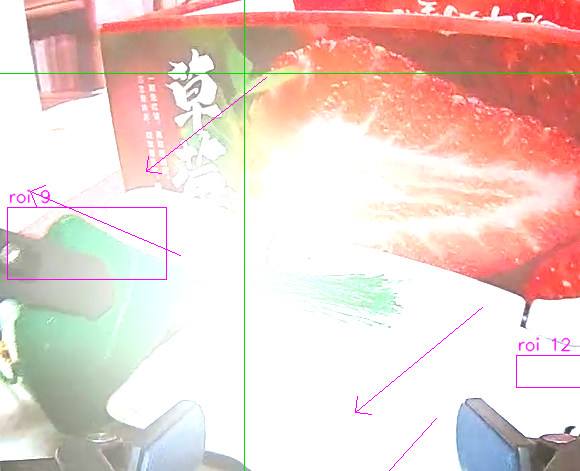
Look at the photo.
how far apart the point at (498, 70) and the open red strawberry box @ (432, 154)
About 0.046m.
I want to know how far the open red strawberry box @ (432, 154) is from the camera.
About 0.227m.
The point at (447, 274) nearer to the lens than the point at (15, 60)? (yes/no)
Yes.
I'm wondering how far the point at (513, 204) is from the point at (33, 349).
About 0.188m.
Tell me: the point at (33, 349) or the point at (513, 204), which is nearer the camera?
The point at (33, 349).
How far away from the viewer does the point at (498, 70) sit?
About 0.198m.
